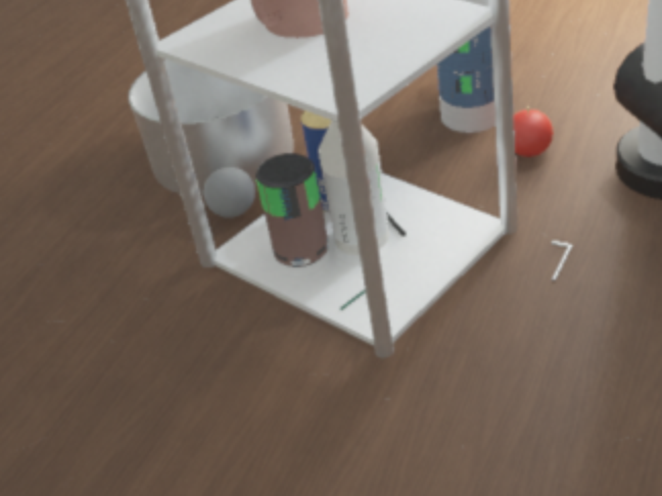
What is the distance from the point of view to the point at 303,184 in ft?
3.644

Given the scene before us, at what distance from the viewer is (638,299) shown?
3.507ft

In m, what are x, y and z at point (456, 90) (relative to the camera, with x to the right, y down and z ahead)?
(0.168, -0.211, 1.328)

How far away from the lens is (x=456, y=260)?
1151mm

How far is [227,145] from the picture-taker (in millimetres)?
1285

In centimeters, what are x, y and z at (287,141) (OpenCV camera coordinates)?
(-5.9, -14.4, 135.9)

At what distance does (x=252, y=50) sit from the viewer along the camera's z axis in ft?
3.314

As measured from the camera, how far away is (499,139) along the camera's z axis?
110.3 cm

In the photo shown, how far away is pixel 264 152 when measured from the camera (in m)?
1.320

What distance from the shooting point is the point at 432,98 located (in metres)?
1.445

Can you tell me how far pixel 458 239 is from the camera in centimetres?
117.8

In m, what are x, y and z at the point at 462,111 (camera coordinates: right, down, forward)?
(0.179, -0.186, 1.346)

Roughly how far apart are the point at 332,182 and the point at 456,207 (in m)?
0.185
